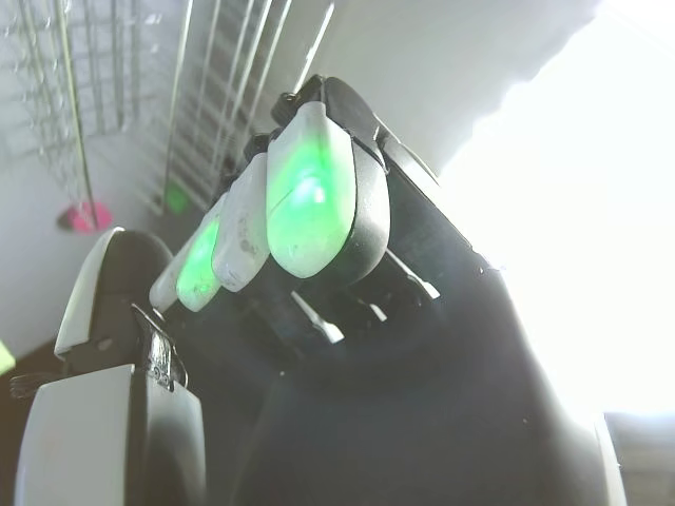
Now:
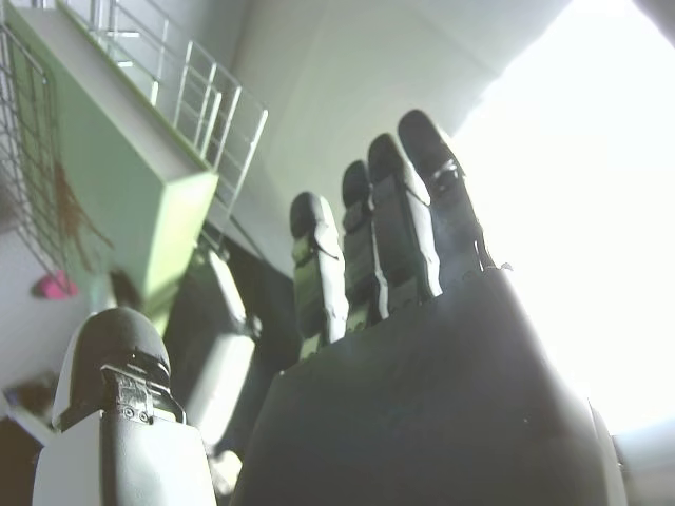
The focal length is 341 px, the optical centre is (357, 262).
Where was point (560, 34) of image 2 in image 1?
out of view
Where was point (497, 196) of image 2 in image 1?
[587, 138]
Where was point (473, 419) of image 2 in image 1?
on the gripper
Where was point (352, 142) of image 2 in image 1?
[415, 64]
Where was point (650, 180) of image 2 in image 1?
out of view
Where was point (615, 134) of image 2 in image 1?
out of view
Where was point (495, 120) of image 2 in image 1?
[602, 38]
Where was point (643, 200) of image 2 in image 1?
out of view
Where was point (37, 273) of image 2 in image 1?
[65, 205]
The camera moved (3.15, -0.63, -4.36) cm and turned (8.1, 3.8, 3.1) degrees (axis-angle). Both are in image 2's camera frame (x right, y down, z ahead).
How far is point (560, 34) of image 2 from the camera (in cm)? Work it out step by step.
Same point in image 1: out of view, so can't triangulate
Depth ≈ 31.5 cm
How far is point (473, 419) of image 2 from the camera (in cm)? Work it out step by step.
Same point in image 1: it moves with the camera, so can't triangulate
Depth ≈ 6.1 cm
